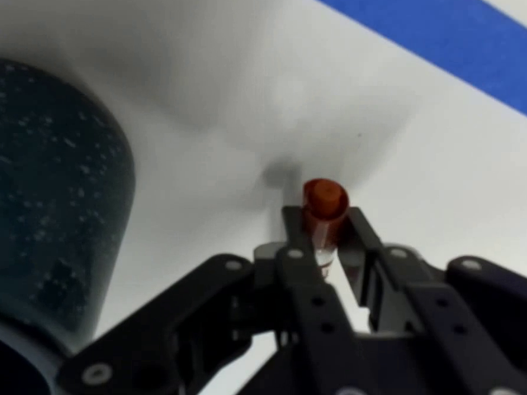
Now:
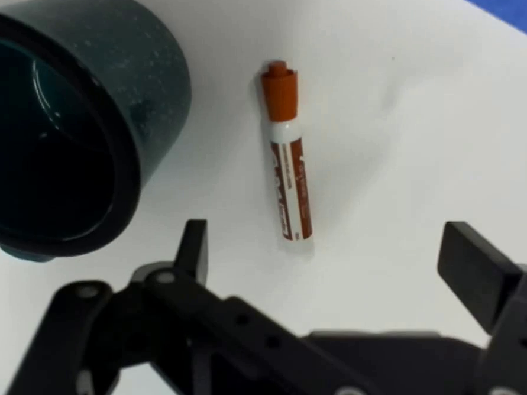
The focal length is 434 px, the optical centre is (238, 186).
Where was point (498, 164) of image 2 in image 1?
[468, 234]
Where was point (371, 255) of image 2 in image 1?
hidden
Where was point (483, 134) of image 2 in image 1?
[455, 208]
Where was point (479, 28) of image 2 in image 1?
[464, 106]
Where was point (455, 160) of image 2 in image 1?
[422, 231]
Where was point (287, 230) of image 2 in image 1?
hidden
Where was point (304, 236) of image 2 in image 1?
hidden
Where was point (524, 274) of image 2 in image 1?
on the gripper
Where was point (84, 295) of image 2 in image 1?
on the gripper
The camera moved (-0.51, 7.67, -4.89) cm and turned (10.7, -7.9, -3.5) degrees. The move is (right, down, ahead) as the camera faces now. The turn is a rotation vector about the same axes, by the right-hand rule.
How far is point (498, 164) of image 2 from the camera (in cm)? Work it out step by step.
Same point in image 1: (468, 234)
Lens distortion: small
Corrected for the turn = (468, 234) rotated by (-10.7, 7.9, 3.5) degrees = (558, 346)
Parallax in y = 346 - 164 = 182 px
Pixels from centre = 346 - 186 = 160 px
Depth = (focal length × move down - pixels from centre × move ahead) / parallax = (434 × 7.67 - 160 × (-4.89)) / 182 = (3328.78 - (-782.4)) / 182 = 4111.18 / 182 = 22.6 cm
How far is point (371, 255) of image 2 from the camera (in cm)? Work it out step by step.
Same point in image 1: hidden, so can't triangulate
Depth by eye ≈ 27.1 cm
